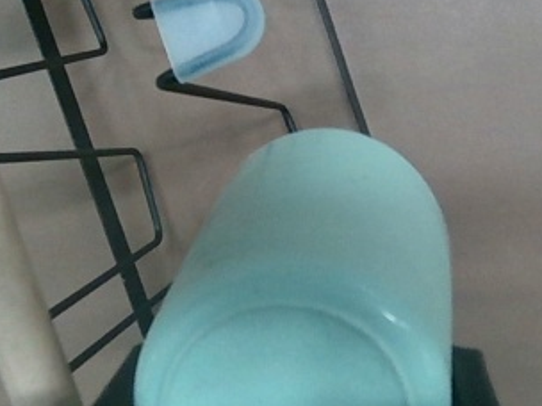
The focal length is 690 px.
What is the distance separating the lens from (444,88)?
0.964 ft

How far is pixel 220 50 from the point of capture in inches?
6.30

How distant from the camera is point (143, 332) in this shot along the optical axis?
34.7 cm

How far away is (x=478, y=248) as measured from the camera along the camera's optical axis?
306 mm

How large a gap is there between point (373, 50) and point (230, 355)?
0.205 m

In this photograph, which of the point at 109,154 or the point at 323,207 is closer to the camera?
the point at 323,207

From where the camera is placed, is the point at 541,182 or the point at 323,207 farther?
the point at 541,182

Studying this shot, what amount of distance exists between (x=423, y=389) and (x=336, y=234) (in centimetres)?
3.3

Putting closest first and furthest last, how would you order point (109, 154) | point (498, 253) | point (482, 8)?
point (482, 8), point (498, 253), point (109, 154)

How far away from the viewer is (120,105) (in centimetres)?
33.2

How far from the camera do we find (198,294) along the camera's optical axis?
0.406 feet

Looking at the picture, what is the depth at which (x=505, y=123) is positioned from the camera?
0.954 ft

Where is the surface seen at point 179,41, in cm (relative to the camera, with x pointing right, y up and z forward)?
(-2.1, 3.7, 15.9)

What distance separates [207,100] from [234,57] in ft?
0.531

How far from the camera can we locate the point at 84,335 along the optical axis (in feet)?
1.190

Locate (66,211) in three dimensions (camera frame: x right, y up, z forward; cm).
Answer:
(-9.8, -0.3, 35.2)

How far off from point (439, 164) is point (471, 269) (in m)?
0.050

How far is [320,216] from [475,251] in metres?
0.186

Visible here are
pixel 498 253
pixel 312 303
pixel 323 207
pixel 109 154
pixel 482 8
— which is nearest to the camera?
pixel 312 303

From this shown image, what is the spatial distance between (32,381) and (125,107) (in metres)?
0.184

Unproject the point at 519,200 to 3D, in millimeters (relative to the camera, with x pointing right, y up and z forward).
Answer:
(110, 1, 296)

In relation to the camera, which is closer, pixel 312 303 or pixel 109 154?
pixel 312 303

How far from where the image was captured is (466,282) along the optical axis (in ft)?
1.018
